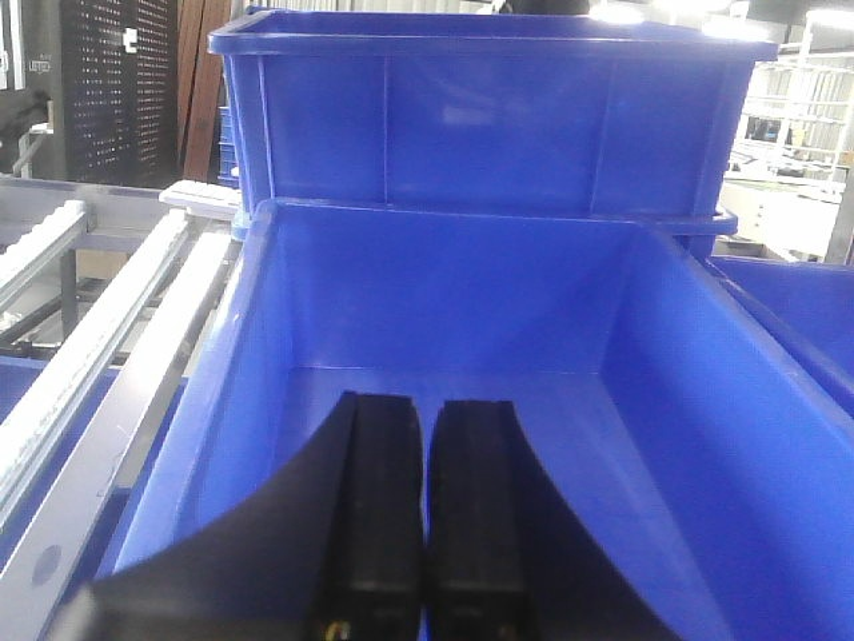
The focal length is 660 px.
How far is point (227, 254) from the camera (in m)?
0.86
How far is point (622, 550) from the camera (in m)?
0.48
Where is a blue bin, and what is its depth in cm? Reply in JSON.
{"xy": [514, 114], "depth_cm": 56.8}
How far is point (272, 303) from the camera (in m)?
0.52
